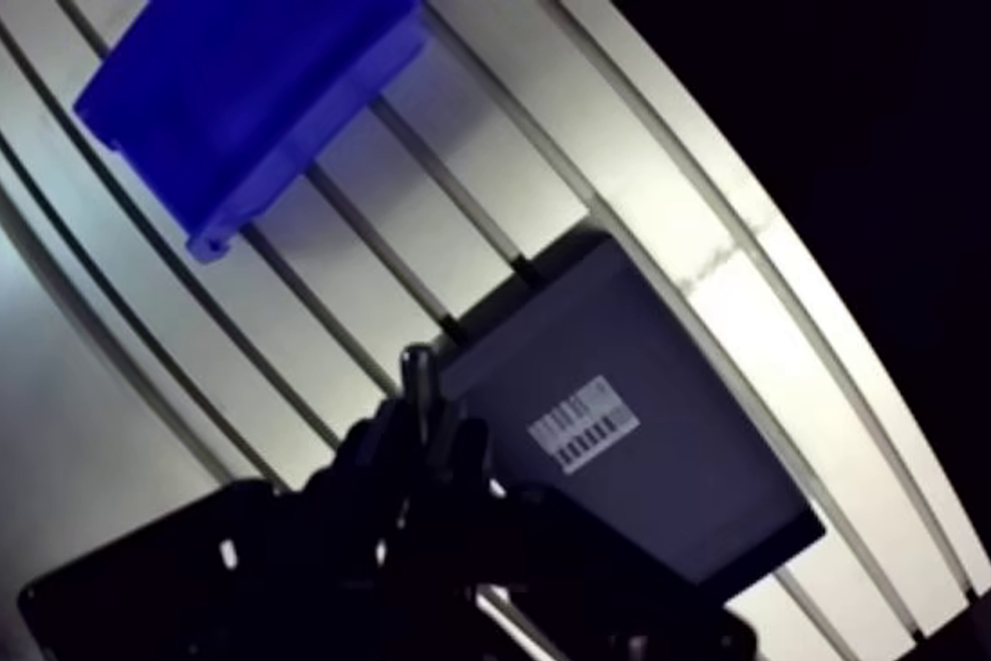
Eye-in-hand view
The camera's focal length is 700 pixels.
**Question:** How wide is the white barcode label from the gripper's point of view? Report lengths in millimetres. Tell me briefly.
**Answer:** I'd say 36 mm.

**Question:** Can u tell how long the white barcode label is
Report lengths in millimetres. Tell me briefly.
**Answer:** I'd put the white barcode label at 51 mm.

